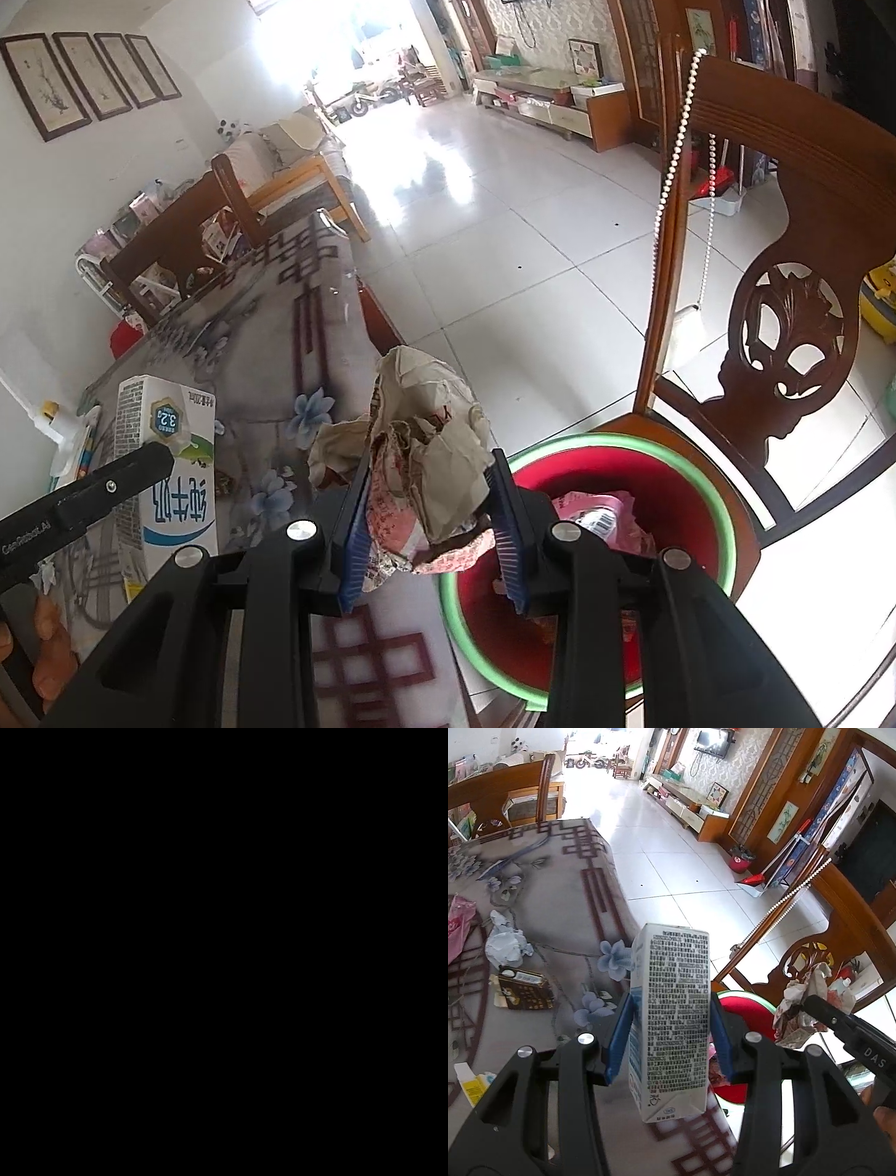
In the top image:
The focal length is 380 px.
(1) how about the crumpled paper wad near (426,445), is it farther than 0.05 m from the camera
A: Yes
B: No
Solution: A
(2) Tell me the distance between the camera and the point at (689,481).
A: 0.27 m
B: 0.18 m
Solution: A
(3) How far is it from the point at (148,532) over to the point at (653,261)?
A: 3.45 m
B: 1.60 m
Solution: B
